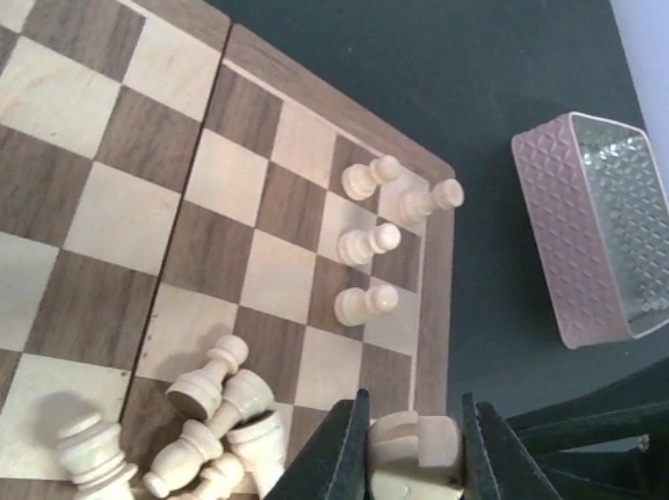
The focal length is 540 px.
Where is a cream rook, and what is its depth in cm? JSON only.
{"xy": [414, 450], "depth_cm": 7.2}
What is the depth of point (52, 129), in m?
0.160
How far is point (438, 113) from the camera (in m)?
0.354
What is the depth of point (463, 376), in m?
0.306
